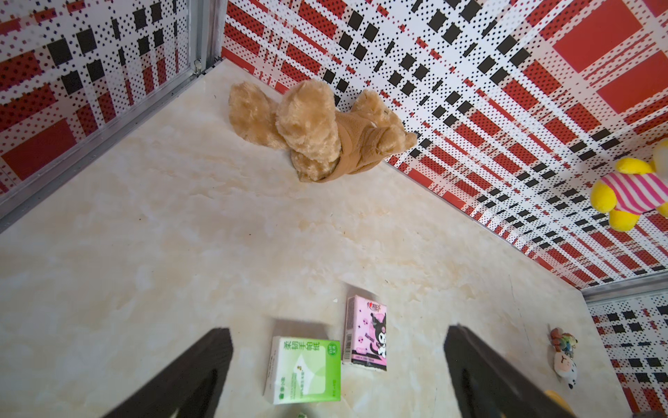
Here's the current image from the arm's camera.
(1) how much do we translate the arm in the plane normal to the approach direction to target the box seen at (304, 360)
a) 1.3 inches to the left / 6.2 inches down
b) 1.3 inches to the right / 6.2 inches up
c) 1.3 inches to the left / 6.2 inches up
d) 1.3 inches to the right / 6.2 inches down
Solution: a) 1.3 inches to the left / 6.2 inches down
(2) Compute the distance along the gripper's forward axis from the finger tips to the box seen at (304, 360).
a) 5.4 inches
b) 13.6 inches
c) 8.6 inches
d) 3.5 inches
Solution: d) 3.5 inches
